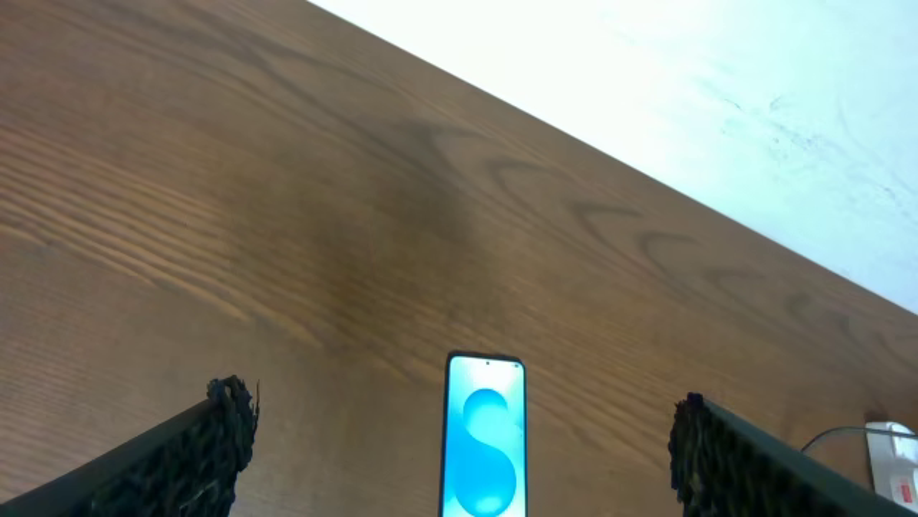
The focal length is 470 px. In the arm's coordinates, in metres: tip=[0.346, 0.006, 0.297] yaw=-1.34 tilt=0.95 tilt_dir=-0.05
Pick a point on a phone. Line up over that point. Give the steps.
Phone: pixel (482, 457)
Where the gripper would land: (315, 460)
Gap right in the picture ≈ 0.134 m
Gap up in the picture ≈ 0.006 m
Picture right, in the arm's axes = (cos(yaw), sin(yaw)) = (cos(-1.34), sin(-1.34)) = (0.229, -0.973)
Picture up, in the arm's axes = (-sin(yaw), cos(yaw)) = (0.973, 0.229)
Move = gap right × picture right + gap up × picture up = 0.134 × (0.229, -0.973) + 0.006 × (0.973, 0.229) = (0.037, -0.129) m
Target = tip + move = (0.346, 0.006) + (0.037, -0.129) = (0.383, -0.123) m
Distance to move = √(0.037² + (-0.129)²) = 0.134 m
Already lined up (within 0.02 m)? 0.134 ≥ 0.02, so no
